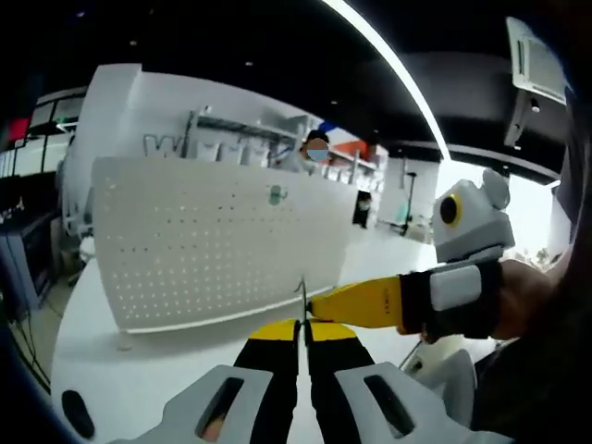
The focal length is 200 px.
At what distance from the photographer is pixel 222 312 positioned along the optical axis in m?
0.426

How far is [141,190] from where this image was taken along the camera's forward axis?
258 millimetres

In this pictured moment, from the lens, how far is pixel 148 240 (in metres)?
0.286

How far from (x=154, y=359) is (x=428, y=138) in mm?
5316

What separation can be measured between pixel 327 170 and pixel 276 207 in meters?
3.169

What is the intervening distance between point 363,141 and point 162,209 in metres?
5.185

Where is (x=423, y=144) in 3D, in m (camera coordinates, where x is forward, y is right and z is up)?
(3.858, 3.077, 2.021)

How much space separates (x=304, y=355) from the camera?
1.179ft

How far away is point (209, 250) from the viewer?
0.374 meters

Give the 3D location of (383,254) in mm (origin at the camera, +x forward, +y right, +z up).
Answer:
(1177, 544, -183)

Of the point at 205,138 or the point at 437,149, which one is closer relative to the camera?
the point at 205,138

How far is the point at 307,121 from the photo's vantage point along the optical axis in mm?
2725

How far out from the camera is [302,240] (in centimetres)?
53.6

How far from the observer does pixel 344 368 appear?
56 mm

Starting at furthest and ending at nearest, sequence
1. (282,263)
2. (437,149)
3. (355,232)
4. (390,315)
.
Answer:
(437,149)
(355,232)
(282,263)
(390,315)

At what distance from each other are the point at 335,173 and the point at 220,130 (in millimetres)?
2179

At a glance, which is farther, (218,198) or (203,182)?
(218,198)
